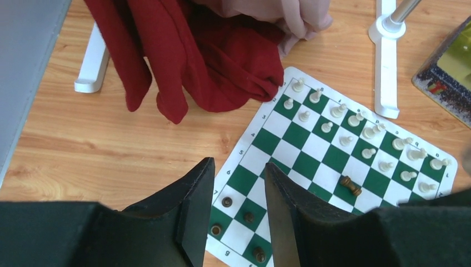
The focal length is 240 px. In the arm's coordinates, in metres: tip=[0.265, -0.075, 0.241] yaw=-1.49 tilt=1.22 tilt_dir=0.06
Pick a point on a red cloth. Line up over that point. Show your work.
Red cloth: pixel (215, 55)
Where the gripper would land: (230, 198)
Gap right in the image ~ -0.033 m
Gap up in the image ~ 0.221 m
Image right, in the arm's axes = (cos(yaw), sin(yaw)) = (cos(-1.49), sin(-1.49)) = (0.081, -0.997)
Image up, in the arm's axes = (-sin(yaw), cos(yaw)) = (0.997, 0.081)
Move = gap right * image right + gap up * image up = -0.033 * (0.081, -0.997) + 0.221 * (0.997, 0.081) = (0.218, 0.051) m
Goal = tip + move = (0.265, -0.075) + (0.218, 0.051) = (0.483, -0.024) m
Distance to move = sqrt(0.218**2 + 0.051**2) = 0.224 m
Lined up before the move (within 0.02 m)? 0.224 >= 0.02, so no
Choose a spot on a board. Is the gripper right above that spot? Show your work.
Board: pixel (285, 141)
Where the gripper would land: (230, 198)
Gap right in the image ~ 0.087 m
Gap up in the image ~ 0.092 m
Image right, in the arm's axes = (cos(yaw), sin(yaw)) = (cos(-1.49), sin(-1.49)) = (0.081, -0.997)
Image up, in the arm's axes = (-sin(yaw), cos(yaw)) = (0.997, 0.081)
Move = gap right * image right + gap up * image up = 0.087 * (0.081, -0.997) + 0.092 * (0.997, 0.081) = (0.099, -0.079) m
Goal = tip + move = (0.265, -0.075) + (0.099, -0.079) = (0.364, -0.154) m
Distance to move = sqrt(0.099**2 + (-0.079)**2) = 0.127 m
Lined up (within 0.02 m)? 0.127 >= 0.02, so no
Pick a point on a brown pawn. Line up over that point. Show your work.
Brown pawn: pixel (345, 181)
Where the gripper would land: (230, 198)
Gap right in the image ~ 0.176 m
Gap up in the image ~ 0.029 m
Image right, in the arm's axes = (cos(yaw), sin(yaw)) = (cos(-1.49), sin(-1.49)) = (0.081, -0.997)
Image up, in the arm's axes = (-sin(yaw), cos(yaw)) = (0.997, 0.081)
Move = gap right * image right + gap up * image up = 0.176 * (0.081, -0.997) + 0.029 * (0.997, 0.081) = (0.043, -0.173) m
Goal = tip + move = (0.265, -0.075) + (0.043, -0.173) = (0.308, -0.248) m
Distance to move = sqrt(0.043**2 + (-0.173)**2) = 0.178 m
Lined up before the move (within 0.02 m)? 0.178 >= 0.02, so no
